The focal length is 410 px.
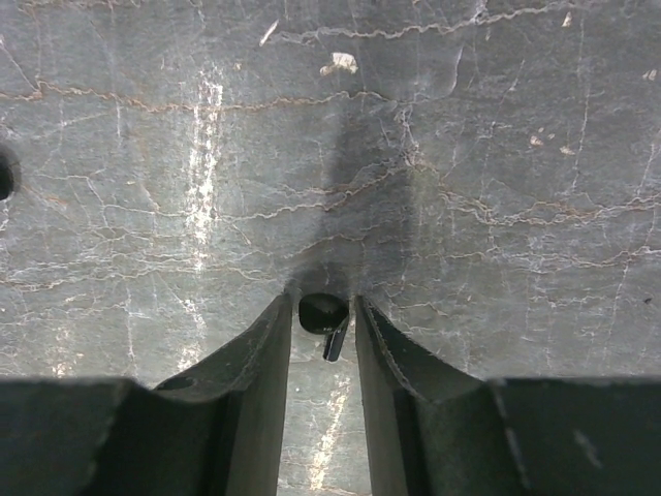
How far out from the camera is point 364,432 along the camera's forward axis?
0.586 feet

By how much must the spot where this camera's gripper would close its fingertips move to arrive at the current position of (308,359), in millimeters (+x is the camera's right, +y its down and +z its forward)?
(-6, 24, 14)

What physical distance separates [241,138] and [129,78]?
3.8 centimetres

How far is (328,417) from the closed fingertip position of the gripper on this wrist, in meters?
0.06

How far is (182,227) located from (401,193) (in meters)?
0.08

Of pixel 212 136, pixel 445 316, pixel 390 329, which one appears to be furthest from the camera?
pixel 445 316

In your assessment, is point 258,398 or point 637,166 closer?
point 258,398

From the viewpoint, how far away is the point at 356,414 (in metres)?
0.17

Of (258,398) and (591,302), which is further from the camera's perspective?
(591,302)

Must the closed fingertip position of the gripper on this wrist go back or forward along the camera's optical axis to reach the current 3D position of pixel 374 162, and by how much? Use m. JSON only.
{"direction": "back", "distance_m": 0.018}

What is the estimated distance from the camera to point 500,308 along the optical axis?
150 mm

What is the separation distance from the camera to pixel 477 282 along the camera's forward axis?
14.6 cm

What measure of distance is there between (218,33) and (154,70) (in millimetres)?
23

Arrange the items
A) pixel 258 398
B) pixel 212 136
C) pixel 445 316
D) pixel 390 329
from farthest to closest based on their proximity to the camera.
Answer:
pixel 445 316
pixel 212 136
pixel 390 329
pixel 258 398

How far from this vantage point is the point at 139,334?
0.531 feet

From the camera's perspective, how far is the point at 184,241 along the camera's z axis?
145mm

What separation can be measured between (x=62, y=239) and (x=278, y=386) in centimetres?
10.1

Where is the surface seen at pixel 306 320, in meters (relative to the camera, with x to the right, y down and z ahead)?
(-0.008, 0.027, 0.151)

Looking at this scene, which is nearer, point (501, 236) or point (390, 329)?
point (390, 329)

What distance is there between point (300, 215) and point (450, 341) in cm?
7.7

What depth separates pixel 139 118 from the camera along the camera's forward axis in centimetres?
12.8

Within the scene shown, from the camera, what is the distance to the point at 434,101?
122mm

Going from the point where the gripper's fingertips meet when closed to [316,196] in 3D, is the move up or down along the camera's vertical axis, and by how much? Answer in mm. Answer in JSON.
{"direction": "up", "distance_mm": 38}

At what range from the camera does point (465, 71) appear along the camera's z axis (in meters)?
0.12

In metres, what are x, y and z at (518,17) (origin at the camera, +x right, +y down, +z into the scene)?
(0.054, -0.065, 0.112)

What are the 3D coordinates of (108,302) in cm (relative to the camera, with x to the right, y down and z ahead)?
(-8.6, 2.1, 15.6)
